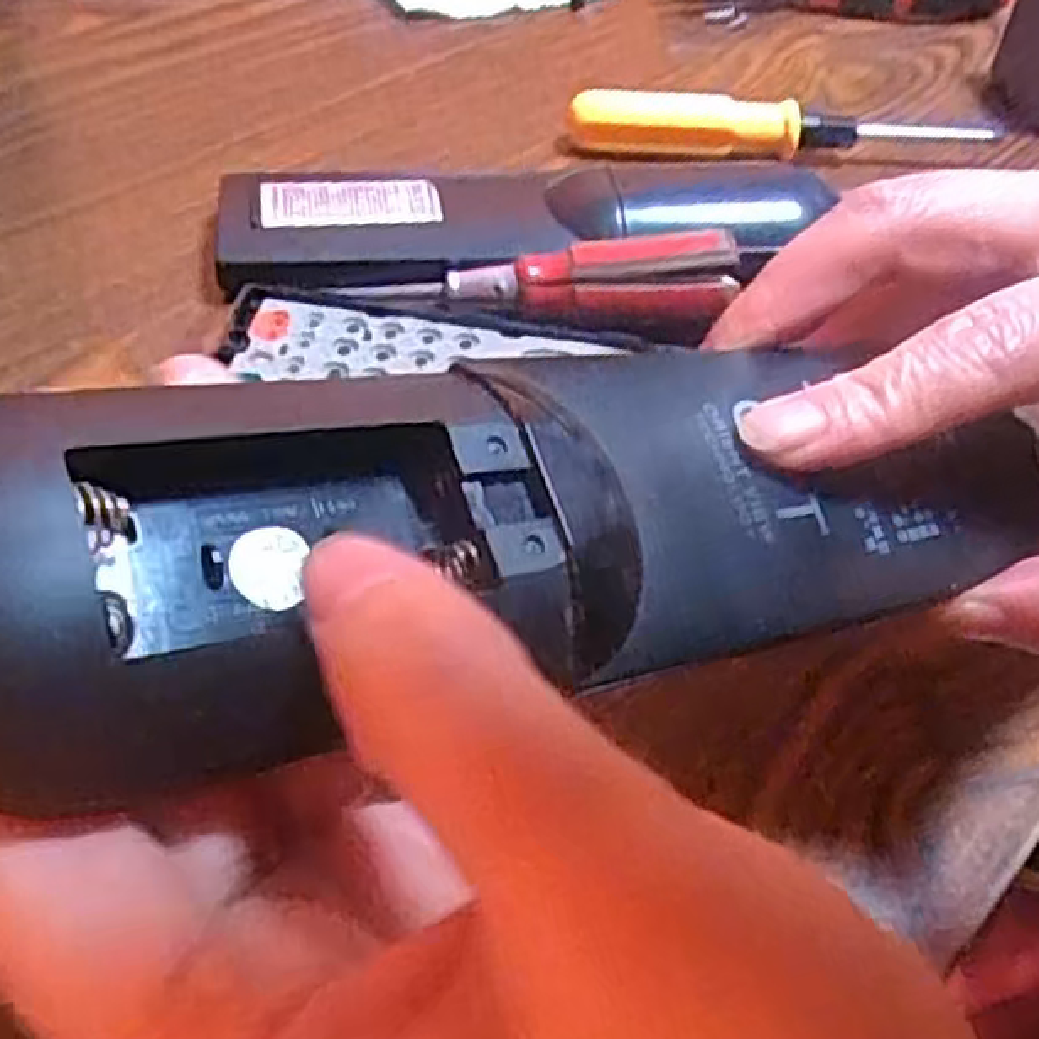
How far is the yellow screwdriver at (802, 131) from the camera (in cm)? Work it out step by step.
Edges: (566, 120), (1003, 134)
True size across the view ≈ 16.2 cm
Size in pixels = √((1003 − 566)² + (134 − 120)²) = 437 px
Focal length ≈ 1140 px
Distance = focal length × true size ÷ size in pixels = 1140 × 16.2 ÷ 437 = 42.3 cm
